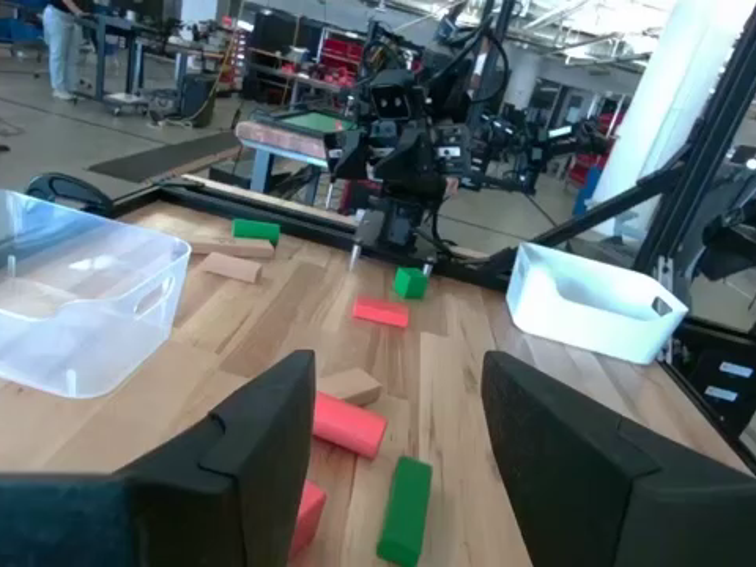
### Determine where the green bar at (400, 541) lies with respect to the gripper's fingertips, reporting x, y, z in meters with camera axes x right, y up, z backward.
(0.012, -0.122, -0.174)

